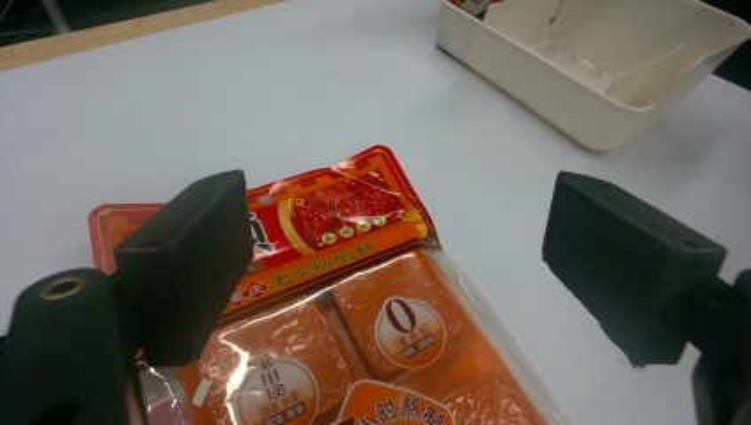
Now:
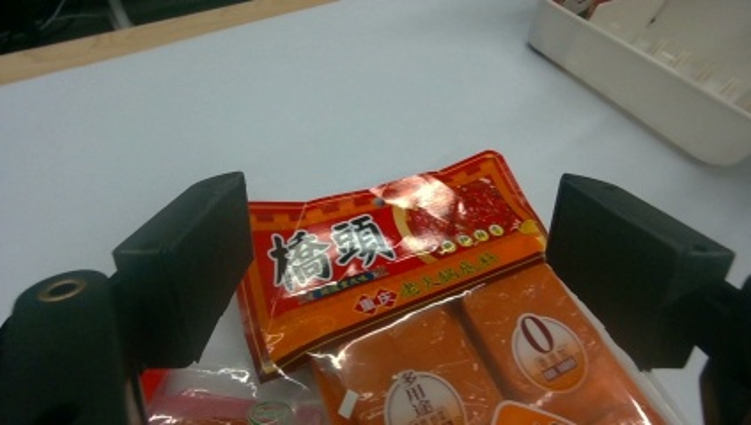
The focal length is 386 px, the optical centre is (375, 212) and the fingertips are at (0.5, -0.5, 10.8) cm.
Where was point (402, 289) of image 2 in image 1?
[274, 281]
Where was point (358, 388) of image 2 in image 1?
[213, 377]
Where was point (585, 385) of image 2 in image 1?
[441, 359]
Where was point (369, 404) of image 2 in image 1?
[221, 391]
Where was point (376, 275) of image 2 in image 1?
[252, 269]
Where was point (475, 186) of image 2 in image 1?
[364, 180]
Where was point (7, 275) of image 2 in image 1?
out of view
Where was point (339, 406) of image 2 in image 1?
[193, 395]
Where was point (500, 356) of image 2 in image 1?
[361, 338]
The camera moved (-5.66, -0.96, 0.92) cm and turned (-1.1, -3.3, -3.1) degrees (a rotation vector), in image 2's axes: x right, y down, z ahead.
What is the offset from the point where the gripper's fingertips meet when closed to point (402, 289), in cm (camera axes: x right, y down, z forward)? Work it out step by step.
Match in image 1: (274, 281)
Lens distortion: small
With the camera's turn undone = (274, 281) rotated by (1.1, 3.3, 3.1) degrees = (294, 268)
Shift in x = 294 - 402 = -108 px
Pixels from centre = 294 - 375 = -81 px
Depth = (focal length * move right - pixels from centre * move ahead) / shift = (386 * (-5.66) - (-81) * 0.92) / (-108) = (-2184.76 - (-74.52)) / (-108) = -2110.24 / (-108) = 19.5 cm
Right of the camera = (x - centre x) * depth / focal length = (402 - 375) * 19.5 / 386 = 1.4 cm
Down from the camera = (y - centre y) * depth / focal length = (289 - 212) * 19.5 / 386 = 3.9 cm
Offset = (right, down, depth) - fingertips = (1.4, 3.9, 19.5) - (0.5, -0.5, 10.8) = (0.9, 4.4, 8.7) cm
Between the fingers? no
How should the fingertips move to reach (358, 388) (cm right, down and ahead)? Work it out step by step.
Match in image 1: (213, 377)
Lens distortion: small
With the camera's turn undone = (213, 377) rotated by (1.1, 3.3, 3.1) degrees = (232, 357)
Shift in x = 232 - 358 = -126 px
Pixels from centre = 232 - 375 = -143 px
Depth = (focal length * move right - pixels from centre * move ahead) / shift = (386 * (-5.66) - (-143) * 0.92) / (-126) = (-2184.76 - (-131.56)) / (-126) = -2053.2 / (-126) = 16.3 cm
Right of the camera = (x - centre x) * depth / focal length = (358 - 375) * 16.3 / 386 = -0.7 cm
Down from the camera = (y - centre y) * depth / focal length = (388 - 212) * 16.3 / 386 = 7.4 cm
Offset = (right, down, depth) - fingertips = (-0.7, 7.4, 16.3) - (0.5, -0.5, 10.8) = (-1.2, 7.9, 5.5) cm
Between the fingers? no
